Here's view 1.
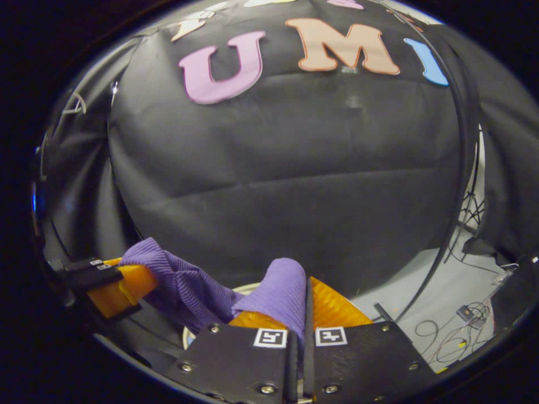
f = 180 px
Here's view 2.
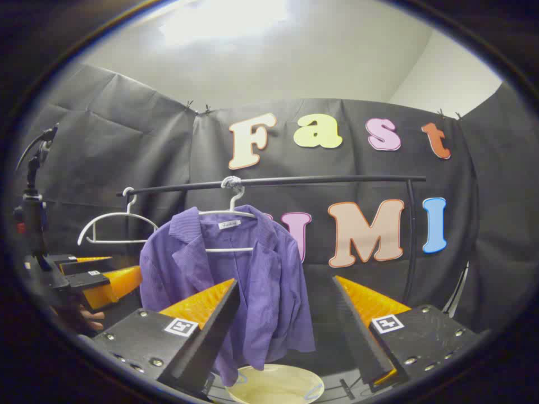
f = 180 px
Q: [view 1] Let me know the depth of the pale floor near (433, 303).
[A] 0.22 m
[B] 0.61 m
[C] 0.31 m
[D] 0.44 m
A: [D]
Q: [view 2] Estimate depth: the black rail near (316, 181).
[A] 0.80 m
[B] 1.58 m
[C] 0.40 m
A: [C]
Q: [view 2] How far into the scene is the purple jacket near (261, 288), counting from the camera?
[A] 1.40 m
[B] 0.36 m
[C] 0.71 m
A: [B]
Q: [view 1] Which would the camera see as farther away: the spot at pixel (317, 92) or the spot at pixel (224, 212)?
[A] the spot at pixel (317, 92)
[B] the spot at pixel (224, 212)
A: [B]
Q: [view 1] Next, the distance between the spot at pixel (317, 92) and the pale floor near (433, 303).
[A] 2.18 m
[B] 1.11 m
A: [B]
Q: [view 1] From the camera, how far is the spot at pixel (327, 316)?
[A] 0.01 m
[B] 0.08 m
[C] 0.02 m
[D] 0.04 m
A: [B]
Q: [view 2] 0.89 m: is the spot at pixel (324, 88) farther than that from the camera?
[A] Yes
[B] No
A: [A]
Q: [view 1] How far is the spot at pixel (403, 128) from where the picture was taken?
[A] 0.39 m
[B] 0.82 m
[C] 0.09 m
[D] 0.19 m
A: [A]
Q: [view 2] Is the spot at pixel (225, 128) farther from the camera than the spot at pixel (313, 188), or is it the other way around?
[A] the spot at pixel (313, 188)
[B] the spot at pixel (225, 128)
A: [B]
